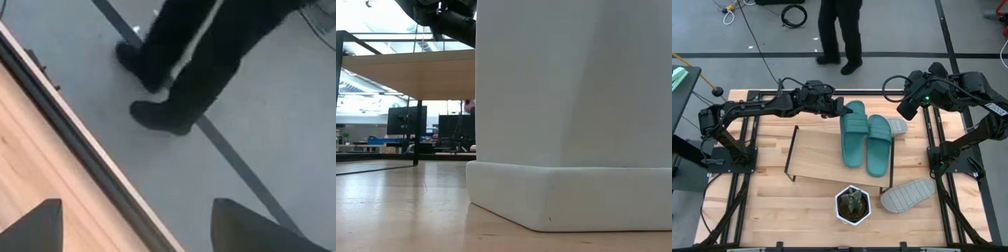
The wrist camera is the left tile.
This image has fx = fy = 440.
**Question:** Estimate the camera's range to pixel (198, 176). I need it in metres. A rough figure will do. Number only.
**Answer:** 1.8

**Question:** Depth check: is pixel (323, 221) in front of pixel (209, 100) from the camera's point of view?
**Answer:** no

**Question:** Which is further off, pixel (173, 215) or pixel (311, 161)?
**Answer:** pixel (311, 161)

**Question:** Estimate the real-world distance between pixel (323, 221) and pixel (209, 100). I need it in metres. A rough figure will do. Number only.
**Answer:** 0.9

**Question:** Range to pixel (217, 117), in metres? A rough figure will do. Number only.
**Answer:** 1.9

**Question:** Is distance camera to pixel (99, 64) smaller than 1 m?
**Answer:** no

